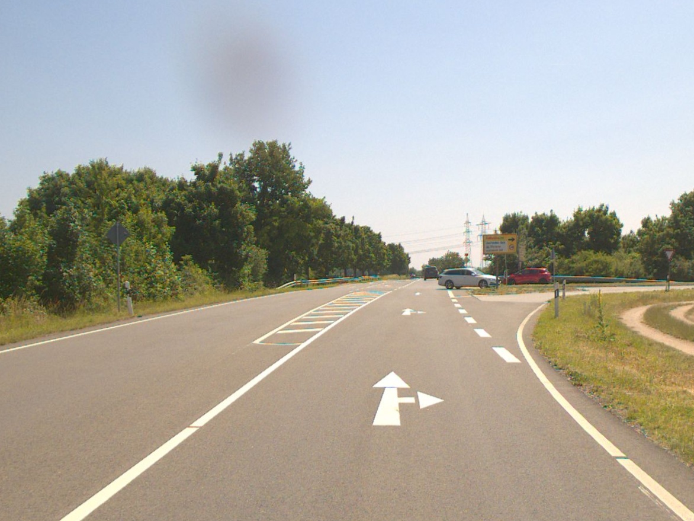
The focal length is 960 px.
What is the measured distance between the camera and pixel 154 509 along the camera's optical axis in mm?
6137

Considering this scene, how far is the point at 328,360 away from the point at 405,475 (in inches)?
342

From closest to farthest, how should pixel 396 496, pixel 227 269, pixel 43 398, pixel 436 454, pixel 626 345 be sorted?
pixel 396 496
pixel 436 454
pixel 43 398
pixel 626 345
pixel 227 269

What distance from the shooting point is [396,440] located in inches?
337

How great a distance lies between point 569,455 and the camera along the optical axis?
309 inches

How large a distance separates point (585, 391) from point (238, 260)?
5422 centimetres

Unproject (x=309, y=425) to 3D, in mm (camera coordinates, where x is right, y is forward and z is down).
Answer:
(-359, 9346, 1531)

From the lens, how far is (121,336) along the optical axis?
21.3m

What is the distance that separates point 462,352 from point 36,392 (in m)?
8.37

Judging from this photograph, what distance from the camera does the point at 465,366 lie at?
15095mm

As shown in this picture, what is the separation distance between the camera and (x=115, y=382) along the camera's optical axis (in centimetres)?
1268

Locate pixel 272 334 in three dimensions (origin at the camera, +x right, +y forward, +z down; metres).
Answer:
(-1.69, 21.77, 1.59)

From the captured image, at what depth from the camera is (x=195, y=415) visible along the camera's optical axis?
32.4ft

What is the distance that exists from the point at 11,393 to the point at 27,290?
20.7 m

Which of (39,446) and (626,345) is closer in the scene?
(39,446)

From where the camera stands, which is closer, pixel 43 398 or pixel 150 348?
pixel 43 398

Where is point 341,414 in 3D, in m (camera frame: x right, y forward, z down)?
(-0.06, 10.13, 1.55)

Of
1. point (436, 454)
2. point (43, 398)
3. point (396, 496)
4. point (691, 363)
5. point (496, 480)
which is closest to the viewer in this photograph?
point (396, 496)

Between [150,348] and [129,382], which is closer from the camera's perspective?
[129,382]

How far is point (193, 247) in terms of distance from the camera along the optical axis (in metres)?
63.3

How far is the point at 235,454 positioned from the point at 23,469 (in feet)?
5.44

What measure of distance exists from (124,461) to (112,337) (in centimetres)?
1389

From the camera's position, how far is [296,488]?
22.2 feet
